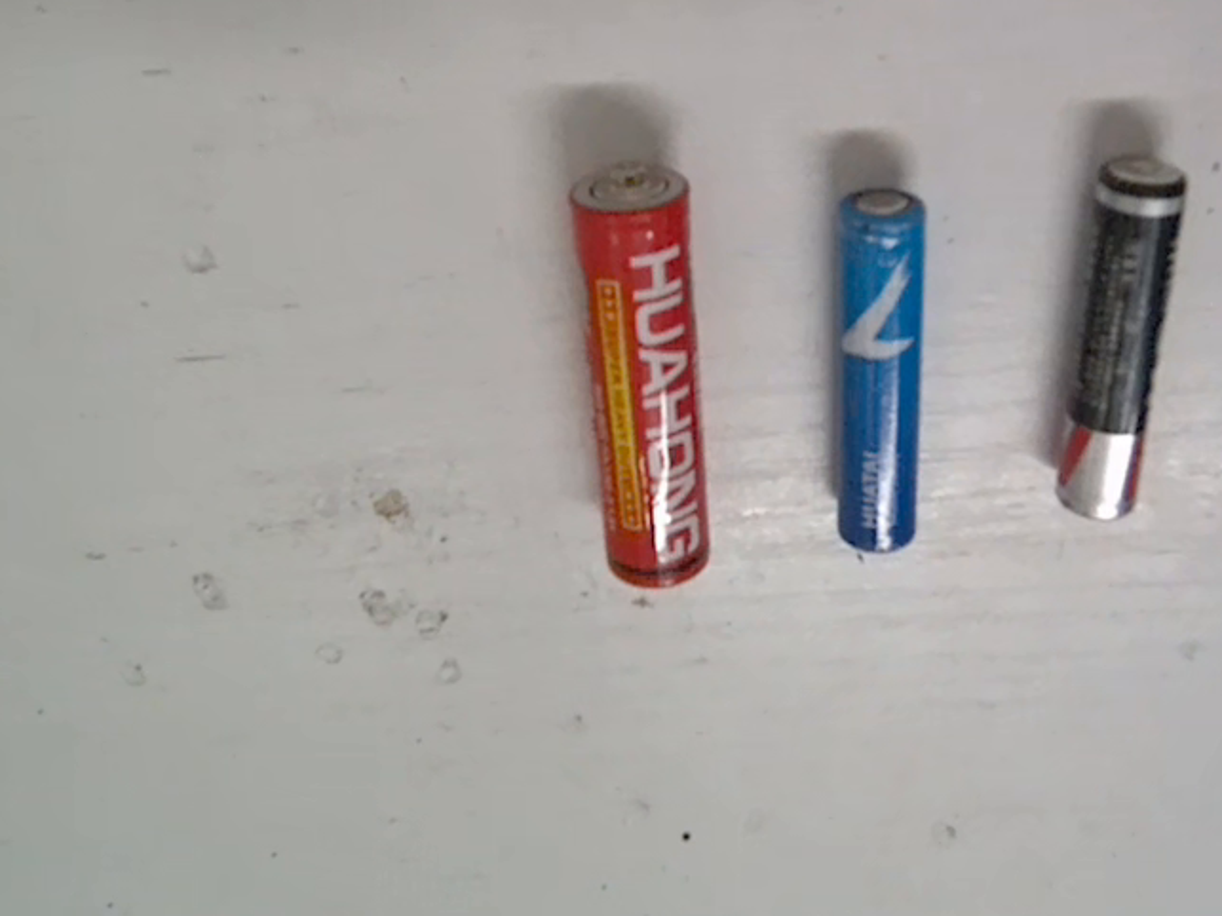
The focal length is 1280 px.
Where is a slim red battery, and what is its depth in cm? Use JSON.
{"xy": [633, 206], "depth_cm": 13.9}
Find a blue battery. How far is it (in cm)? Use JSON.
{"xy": [886, 229], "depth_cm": 14.4}
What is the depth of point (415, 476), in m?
0.163
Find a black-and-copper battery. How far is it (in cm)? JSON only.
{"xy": [1141, 189], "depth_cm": 14.4}
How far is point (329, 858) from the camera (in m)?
0.188
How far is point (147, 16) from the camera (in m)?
0.137
